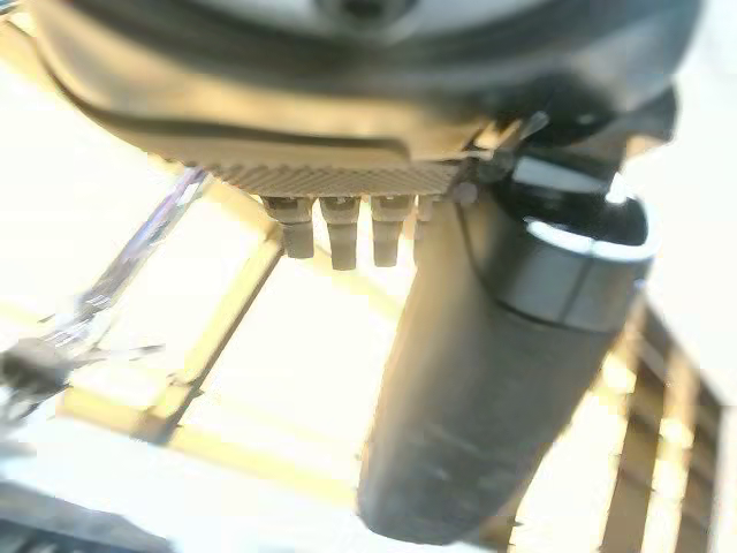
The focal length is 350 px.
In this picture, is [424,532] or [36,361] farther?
[36,361]

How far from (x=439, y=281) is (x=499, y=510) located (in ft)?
0.199

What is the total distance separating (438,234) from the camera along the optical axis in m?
0.062

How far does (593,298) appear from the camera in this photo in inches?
1.99

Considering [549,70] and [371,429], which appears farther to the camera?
[371,429]

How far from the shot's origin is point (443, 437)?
0.070m

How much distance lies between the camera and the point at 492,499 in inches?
3.15

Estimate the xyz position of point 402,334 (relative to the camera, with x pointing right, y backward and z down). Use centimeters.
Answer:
(0.4, -7.2, 0.9)

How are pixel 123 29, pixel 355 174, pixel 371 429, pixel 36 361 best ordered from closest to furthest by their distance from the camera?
pixel 123 29
pixel 355 174
pixel 371 429
pixel 36 361

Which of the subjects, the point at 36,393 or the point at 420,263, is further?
the point at 36,393

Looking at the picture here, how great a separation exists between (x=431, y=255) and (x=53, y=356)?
287mm

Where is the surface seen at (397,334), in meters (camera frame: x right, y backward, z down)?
(0.003, -0.076, 0.009)

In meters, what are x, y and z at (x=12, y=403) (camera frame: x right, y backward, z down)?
(-0.257, -0.235, 0.077)

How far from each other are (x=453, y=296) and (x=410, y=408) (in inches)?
1.07

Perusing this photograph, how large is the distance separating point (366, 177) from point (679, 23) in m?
0.047

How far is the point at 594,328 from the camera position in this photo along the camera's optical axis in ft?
0.175

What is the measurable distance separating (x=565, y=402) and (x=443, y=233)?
3.7 centimetres

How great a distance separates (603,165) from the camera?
0.053 metres

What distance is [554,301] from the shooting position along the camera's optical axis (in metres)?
0.051

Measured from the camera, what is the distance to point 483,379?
60 millimetres

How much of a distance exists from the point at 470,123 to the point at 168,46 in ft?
0.125

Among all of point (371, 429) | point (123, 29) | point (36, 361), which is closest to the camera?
point (123, 29)

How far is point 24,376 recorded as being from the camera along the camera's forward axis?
0.724 ft
